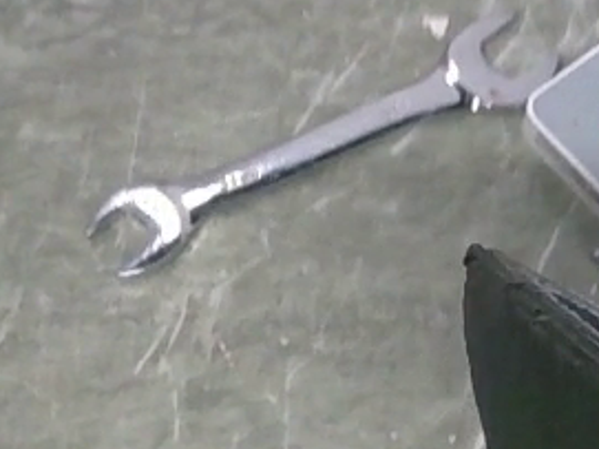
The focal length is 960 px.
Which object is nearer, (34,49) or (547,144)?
(547,144)

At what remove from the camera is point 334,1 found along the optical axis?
18.41 inches

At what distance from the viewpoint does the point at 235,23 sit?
46.9 centimetres

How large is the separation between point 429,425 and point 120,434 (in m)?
0.129

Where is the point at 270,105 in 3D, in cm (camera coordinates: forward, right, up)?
(45.2, -1.4, 5.7)

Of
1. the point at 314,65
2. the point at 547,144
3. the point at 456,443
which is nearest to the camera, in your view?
the point at 456,443

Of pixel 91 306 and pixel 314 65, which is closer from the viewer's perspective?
pixel 91 306

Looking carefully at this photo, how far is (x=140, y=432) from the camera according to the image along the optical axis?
1.341ft

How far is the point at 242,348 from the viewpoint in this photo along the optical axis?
1.363 feet

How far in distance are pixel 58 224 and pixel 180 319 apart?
0.250ft

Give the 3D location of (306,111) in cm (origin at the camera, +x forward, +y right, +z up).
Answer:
(44.9, 0.2, 5.3)

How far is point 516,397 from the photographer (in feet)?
0.413

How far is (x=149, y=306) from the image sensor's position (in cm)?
42.6

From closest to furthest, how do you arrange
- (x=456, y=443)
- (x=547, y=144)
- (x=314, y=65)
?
(x=456, y=443) → (x=547, y=144) → (x=314, y=65)

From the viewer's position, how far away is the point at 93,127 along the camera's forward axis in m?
0.458

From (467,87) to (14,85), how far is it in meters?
0.223

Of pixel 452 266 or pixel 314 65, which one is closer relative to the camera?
pixel 452 266

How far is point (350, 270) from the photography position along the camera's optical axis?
0.422m

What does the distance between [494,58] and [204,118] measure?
5.45 inches

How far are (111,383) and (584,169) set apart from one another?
22.0 centimetres

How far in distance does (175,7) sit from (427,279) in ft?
0.613

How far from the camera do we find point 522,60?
0.446 meters

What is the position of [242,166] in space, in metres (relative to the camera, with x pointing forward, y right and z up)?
(0.438, -0.027, 0.027)
